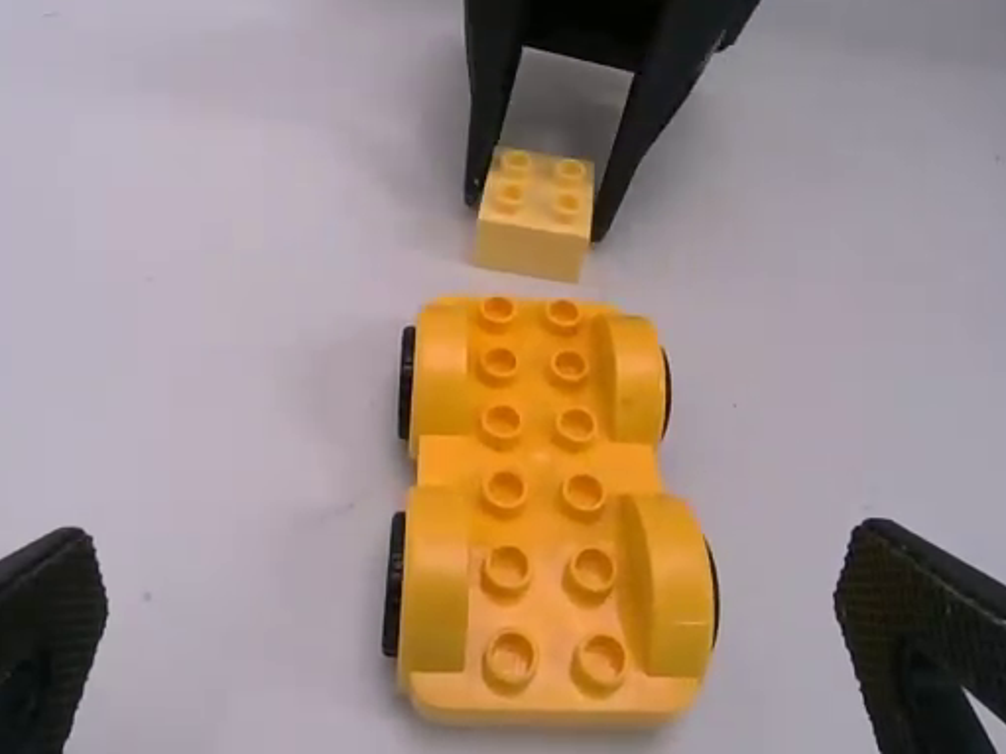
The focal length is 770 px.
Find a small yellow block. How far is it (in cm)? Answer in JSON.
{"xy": [534, 227], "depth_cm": 21.7}
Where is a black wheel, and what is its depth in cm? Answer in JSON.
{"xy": [398, 518], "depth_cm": 15.1}
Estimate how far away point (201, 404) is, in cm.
18.8
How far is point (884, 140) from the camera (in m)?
0.298
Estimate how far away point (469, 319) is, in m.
0.186
